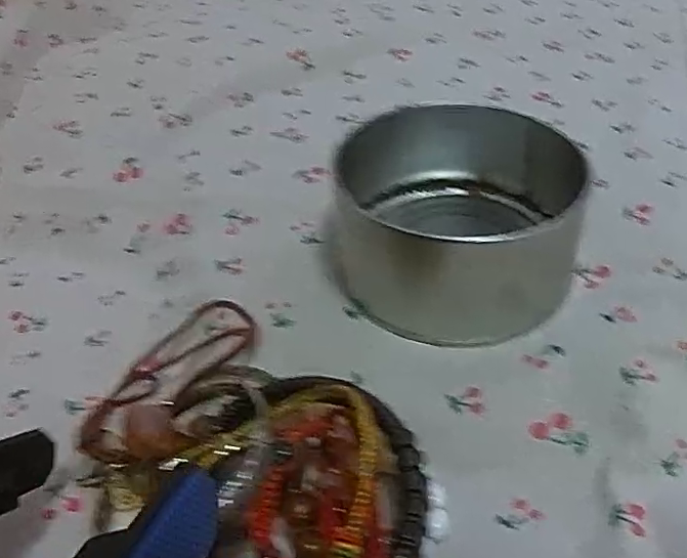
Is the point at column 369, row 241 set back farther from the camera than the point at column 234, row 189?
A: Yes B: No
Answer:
B
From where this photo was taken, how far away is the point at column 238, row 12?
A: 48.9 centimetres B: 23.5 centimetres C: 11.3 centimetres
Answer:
A
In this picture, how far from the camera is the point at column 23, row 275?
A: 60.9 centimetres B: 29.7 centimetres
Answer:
B
